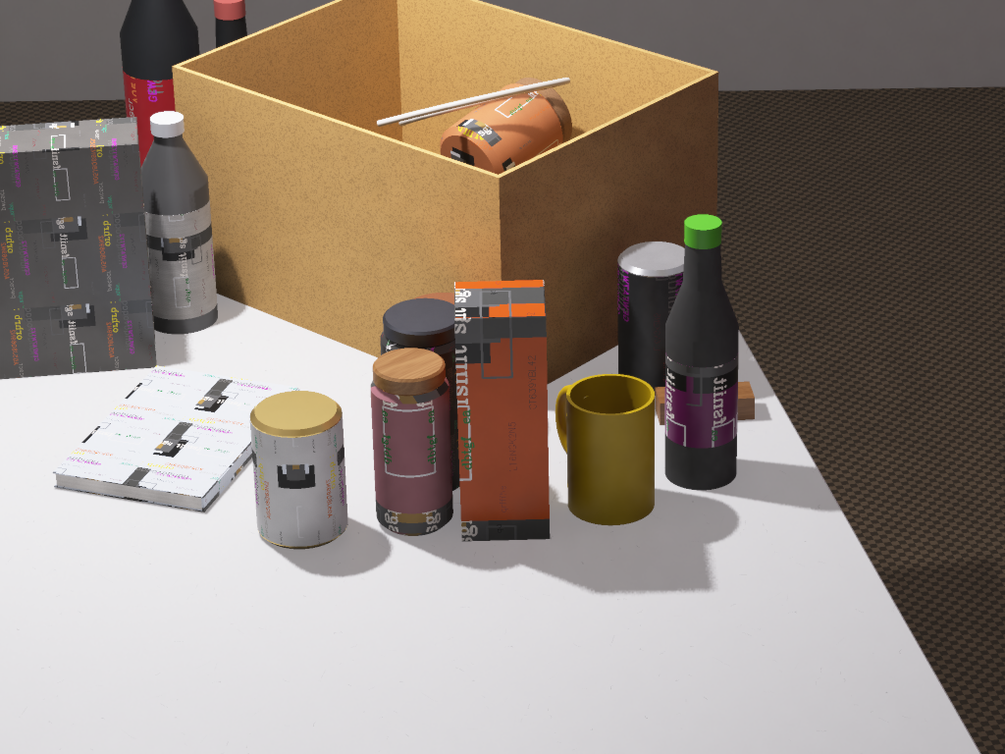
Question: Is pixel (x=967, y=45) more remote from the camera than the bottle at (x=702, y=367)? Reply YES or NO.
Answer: YES

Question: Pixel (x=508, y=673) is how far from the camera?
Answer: Maybe 2.32 metres.

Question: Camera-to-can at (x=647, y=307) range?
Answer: The camera is 2.67 metres from the can at (x=647, y=307).

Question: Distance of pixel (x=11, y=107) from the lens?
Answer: About 5.55 metres from the camera.

